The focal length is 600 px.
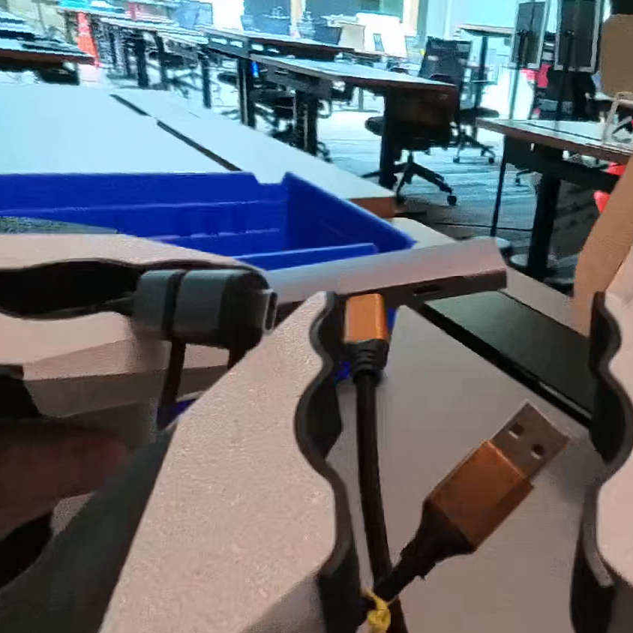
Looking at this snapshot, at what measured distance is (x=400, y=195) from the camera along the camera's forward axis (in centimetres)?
415.2

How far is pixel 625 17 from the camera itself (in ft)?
5.48

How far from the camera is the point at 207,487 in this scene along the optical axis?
0.280 ft

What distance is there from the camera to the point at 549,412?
39.4 cm

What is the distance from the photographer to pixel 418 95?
11.973ft

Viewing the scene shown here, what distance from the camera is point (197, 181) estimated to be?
1.789 feet

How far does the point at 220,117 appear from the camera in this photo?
1.46m

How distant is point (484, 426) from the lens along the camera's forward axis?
379mm
